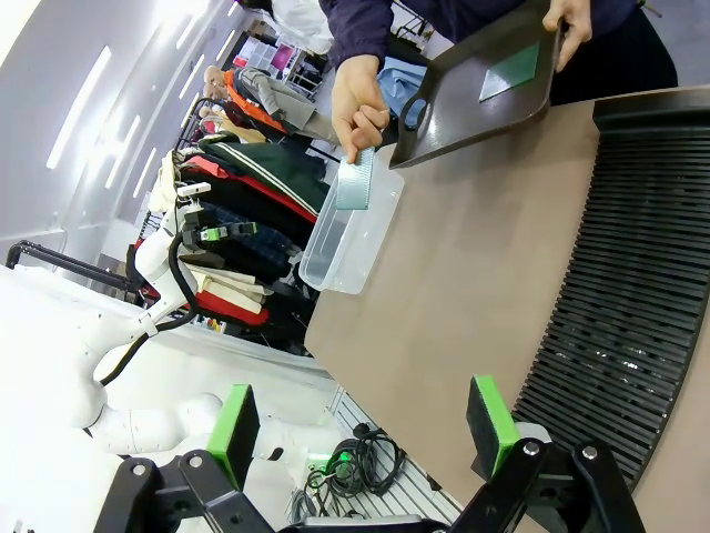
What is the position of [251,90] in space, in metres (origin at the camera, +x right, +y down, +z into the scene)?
(-0.868, -1.538, 3.011)

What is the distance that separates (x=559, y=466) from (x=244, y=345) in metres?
2.37

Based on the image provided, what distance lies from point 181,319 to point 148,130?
6058 millimetres

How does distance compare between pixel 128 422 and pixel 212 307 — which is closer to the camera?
pixel 128 422

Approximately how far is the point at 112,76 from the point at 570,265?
166.50 inches

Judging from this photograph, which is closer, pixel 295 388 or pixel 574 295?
pixel 574 295

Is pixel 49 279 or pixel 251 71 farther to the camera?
pixel 251 71

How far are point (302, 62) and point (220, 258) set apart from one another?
6.09 meters

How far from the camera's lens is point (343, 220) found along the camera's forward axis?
98.7 cm

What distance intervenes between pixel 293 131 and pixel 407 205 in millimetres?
2753

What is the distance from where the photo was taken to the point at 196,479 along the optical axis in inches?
3.34

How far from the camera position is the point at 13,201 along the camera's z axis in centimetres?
204.3

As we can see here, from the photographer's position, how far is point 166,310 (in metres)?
0.89

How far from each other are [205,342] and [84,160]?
9.205ft

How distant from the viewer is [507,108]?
1.670ft

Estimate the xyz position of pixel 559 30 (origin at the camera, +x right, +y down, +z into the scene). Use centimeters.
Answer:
(27.1, -32.5, 41.1)

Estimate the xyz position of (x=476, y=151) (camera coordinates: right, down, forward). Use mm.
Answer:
(225, -230, 697)

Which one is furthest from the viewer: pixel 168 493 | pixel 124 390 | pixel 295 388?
pixel 295 388

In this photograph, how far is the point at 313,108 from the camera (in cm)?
313.2

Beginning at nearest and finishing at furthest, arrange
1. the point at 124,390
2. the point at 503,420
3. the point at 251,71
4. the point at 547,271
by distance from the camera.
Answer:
the point at 503,420
the point at 547,271
the point at 124,390
the point at 251,71

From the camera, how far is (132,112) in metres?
4.32

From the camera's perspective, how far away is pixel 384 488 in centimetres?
78.8

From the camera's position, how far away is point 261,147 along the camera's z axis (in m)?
1.90
